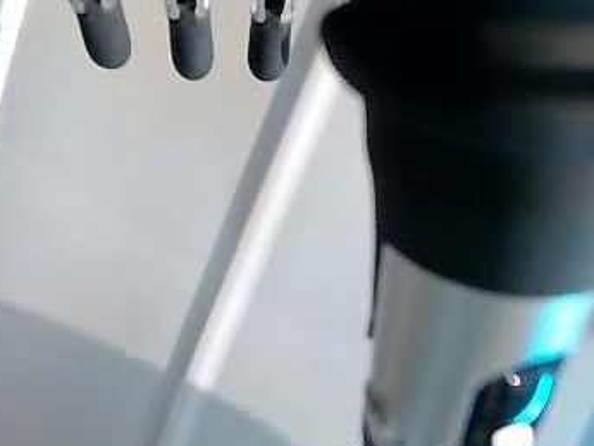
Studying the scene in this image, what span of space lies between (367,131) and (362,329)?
0.461 feet

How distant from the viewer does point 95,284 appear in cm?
21.3

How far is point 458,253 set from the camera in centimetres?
6.5

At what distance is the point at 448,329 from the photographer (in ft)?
0.232

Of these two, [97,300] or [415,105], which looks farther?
[97,300]

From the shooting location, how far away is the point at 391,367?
0.261ft

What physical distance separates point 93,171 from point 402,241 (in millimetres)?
169

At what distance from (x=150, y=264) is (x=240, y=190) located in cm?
4.8

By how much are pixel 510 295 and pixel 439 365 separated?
0.015 metres

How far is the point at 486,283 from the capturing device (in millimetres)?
65

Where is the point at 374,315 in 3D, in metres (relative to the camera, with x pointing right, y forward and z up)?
(0.011, 0.081, -0.014)

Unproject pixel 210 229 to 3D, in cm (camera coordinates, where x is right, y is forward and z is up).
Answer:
(-3.3, 20.3, -0.3)

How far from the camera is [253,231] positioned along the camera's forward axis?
19.9 centimetres

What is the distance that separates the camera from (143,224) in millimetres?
207

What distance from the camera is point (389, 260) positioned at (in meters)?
0.072

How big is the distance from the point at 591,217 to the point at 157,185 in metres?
0.168

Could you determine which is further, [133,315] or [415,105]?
[133,315]

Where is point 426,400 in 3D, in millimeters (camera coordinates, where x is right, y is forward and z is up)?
(18, 78, -25)

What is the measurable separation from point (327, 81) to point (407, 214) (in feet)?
0.427

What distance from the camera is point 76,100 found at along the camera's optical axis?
0.672 ft

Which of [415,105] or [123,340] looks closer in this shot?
[415,105]
